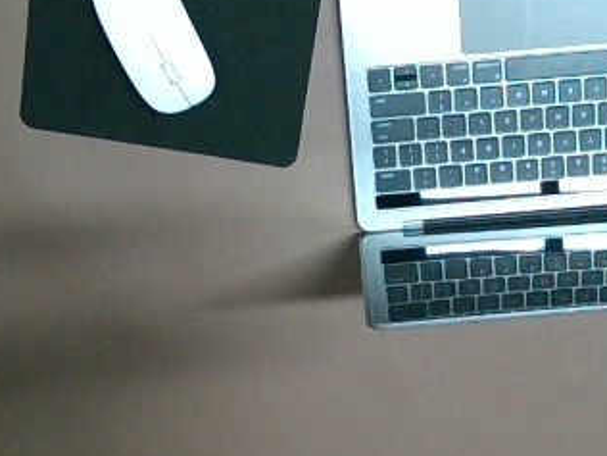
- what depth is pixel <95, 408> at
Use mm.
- approximately 597 millimetres
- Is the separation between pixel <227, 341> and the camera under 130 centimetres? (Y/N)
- Y
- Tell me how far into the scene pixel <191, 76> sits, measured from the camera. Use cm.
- approximately 52.3 centimetres
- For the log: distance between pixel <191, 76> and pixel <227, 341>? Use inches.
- approximately 8.0 inches
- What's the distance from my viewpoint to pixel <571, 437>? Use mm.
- approximately 586 millimetres
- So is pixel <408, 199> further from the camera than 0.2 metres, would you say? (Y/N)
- Y
